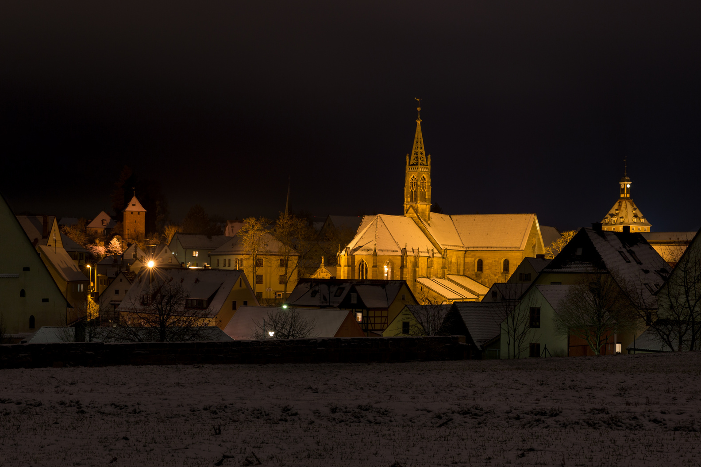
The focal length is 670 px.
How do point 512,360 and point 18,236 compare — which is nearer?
point 512,360

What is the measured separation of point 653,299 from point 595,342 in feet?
40.9

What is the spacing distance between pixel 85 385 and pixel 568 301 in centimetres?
2815

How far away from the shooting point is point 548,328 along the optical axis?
38.3 meters

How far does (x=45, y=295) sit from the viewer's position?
4310cm

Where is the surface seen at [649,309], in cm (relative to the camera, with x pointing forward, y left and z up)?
(3988, -1769, -452)

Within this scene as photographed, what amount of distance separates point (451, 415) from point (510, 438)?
187 cm

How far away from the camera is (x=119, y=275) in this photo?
258 ft

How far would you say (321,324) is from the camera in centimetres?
4748

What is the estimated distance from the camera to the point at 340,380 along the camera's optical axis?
17.4 meters

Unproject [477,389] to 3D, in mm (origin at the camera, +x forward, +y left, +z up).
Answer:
(16176, -3044, -3747)

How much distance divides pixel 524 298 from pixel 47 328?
85.3ft

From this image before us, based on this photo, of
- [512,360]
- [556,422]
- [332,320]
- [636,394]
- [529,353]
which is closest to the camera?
[556,422]

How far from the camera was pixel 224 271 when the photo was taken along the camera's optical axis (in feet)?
206

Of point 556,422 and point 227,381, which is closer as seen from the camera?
point 556,422

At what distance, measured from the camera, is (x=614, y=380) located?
17.6 metres

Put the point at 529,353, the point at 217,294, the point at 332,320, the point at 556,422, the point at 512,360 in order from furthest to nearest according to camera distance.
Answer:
the point at 217,294 > the point at 332,320 > the point at 529,353 > the point at 512,360 > the point at 556,422

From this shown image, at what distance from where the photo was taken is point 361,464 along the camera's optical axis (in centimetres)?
980

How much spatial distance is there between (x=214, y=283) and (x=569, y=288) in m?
33.5

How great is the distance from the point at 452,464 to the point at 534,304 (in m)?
30.5

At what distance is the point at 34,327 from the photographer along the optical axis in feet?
140

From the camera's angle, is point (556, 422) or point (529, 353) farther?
point (529, 353)

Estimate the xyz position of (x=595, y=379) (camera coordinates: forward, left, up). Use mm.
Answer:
(17875, -6484, -3869)
